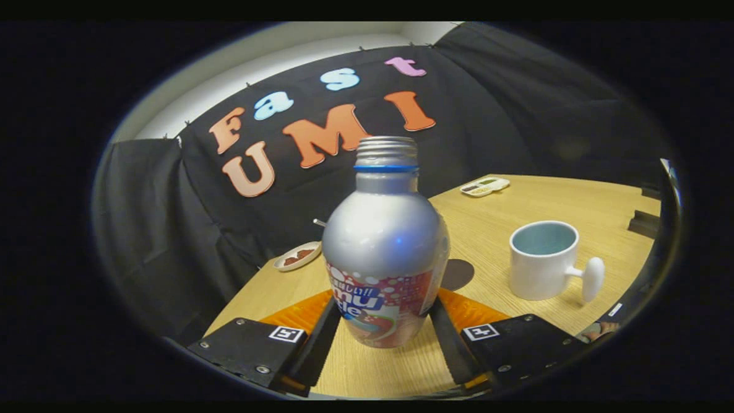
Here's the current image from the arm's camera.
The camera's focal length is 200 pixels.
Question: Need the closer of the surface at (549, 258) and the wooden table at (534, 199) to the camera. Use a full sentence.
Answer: The surface at (549, 258) and the wooden table at (534, 199) differ in depth, and the closer of them is the surface at (549, 258).

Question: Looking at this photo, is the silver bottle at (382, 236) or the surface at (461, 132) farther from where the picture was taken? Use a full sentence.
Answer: Out of the silver bottle at (382, 236) and the surface at (461, 132), the one further from the camera is the surface at (461, 132).

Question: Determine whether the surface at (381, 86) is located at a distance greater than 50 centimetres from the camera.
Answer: yes

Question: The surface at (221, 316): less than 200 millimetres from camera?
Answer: no

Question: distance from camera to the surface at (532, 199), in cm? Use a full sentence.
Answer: The surface at (532, 199) sits 35.1 centimetres from the camera.

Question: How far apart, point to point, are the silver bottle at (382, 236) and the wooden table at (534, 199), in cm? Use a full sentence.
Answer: The direct distance between the silver bottle at (382, 236) and the wooden table at (534, 199) works out to 46.0 centimetres.

